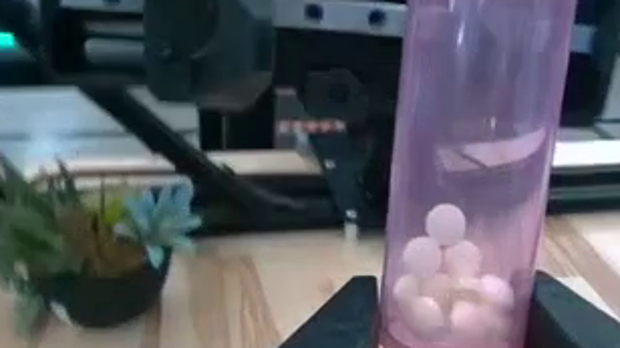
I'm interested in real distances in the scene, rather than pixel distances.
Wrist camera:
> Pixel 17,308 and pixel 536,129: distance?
about 48.4 centimeters
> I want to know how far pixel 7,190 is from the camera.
about 44.1 centimeters
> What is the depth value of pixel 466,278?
about 9.4 centimeters
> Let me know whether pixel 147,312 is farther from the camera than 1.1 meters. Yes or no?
no
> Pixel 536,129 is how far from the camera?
about 9.1 centimeters
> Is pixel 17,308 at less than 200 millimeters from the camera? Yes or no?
no
